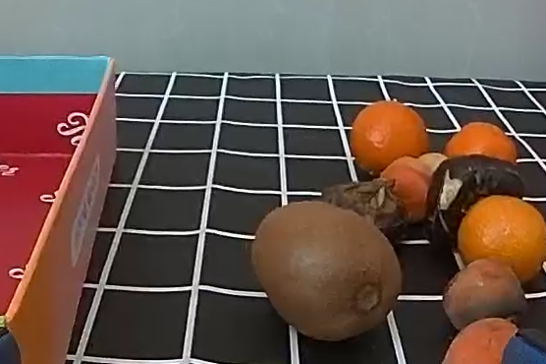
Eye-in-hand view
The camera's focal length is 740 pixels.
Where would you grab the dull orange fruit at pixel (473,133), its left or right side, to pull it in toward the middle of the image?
Left
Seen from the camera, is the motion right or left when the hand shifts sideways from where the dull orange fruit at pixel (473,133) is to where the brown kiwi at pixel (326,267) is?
Left
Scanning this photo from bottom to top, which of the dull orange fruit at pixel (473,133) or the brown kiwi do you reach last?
The dull orange fruit
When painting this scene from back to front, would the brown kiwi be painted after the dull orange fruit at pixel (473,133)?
Yes
